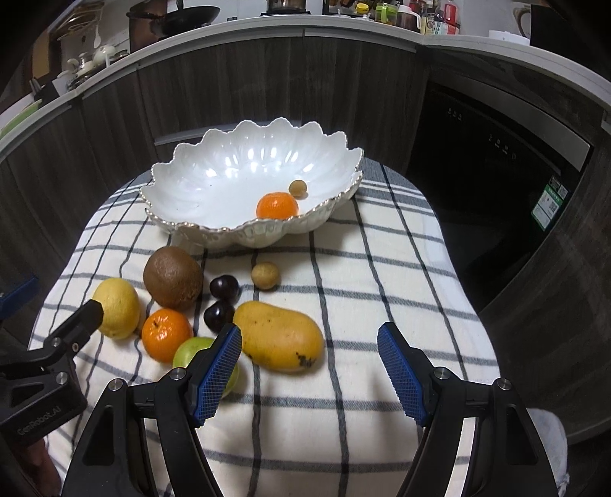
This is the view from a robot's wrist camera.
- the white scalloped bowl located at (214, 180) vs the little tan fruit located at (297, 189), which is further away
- the white scalloped bowl
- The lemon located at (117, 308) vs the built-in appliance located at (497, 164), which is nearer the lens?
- the lemon
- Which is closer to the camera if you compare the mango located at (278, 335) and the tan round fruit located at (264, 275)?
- the mango
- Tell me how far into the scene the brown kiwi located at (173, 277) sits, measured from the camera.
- 177 mm
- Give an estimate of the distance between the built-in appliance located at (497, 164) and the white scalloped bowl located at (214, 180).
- 534 mm
